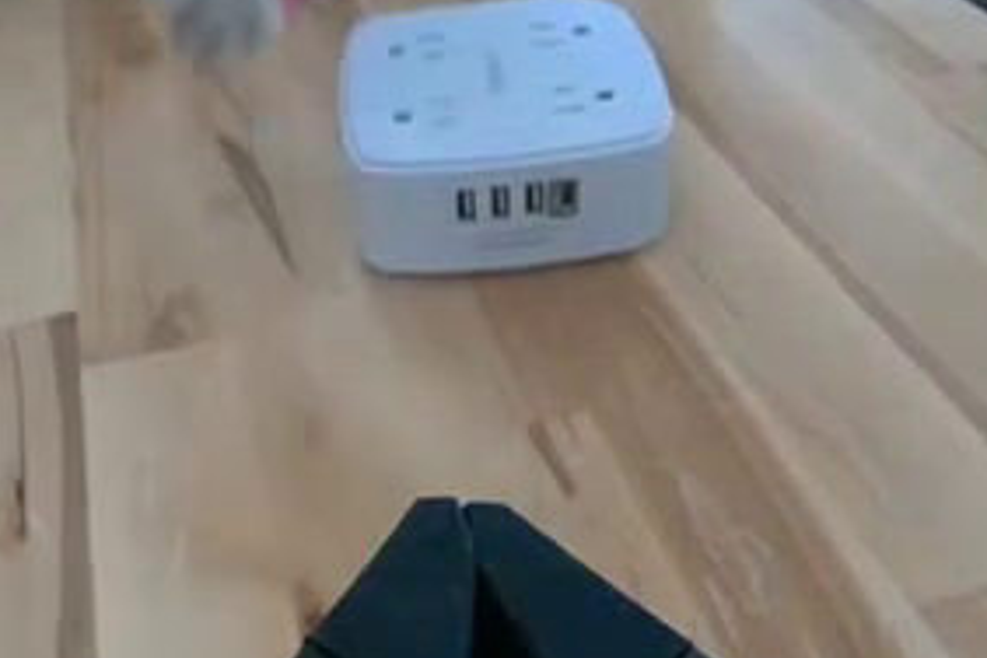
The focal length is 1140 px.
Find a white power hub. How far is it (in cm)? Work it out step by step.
Position in the image: (505, 103)
Opposite edges: (348, 152), (672, 116)
Size in the image = sqrt((672 - 348)^2 + (152 - 116)^2) = 326 px
True size: about 9.8 cm
Distance = focal length * true size / size in the image = 1140 * 9.8 / 326 = 34.3 cm
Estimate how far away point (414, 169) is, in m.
0.340
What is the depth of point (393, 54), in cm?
38.5
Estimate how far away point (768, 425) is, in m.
0.315
